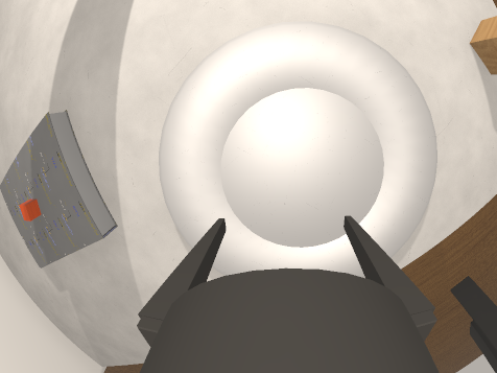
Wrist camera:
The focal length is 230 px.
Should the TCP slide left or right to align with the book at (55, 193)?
left

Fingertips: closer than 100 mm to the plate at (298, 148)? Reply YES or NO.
YES

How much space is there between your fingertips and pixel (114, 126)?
That's about 183 mm.

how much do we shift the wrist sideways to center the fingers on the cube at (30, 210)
298 mm left.

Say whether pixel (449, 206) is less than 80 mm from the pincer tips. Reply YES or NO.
NO

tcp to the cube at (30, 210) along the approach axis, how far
Around 7 mm forward.

